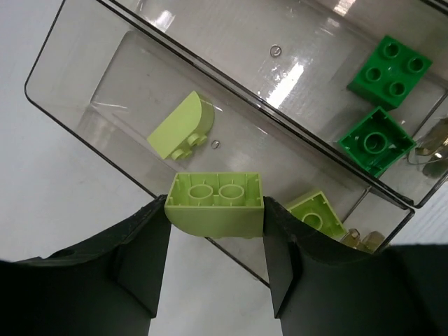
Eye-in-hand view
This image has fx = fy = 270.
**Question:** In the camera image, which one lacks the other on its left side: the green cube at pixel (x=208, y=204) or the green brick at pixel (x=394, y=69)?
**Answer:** the green cube

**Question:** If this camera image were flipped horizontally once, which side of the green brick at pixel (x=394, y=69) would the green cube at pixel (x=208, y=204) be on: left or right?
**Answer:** right

